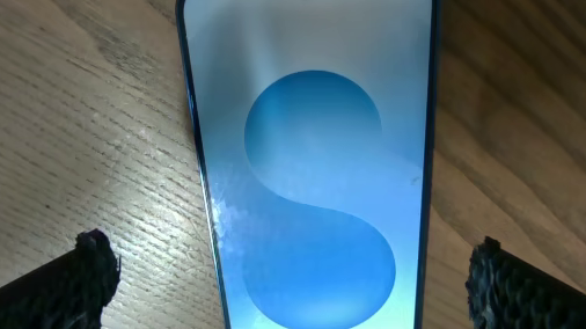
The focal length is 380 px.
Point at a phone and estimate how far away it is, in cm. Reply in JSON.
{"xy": [309, 42], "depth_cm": 11.1}
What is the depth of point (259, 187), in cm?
12.6
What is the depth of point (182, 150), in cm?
13.1
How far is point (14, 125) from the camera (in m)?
0.127
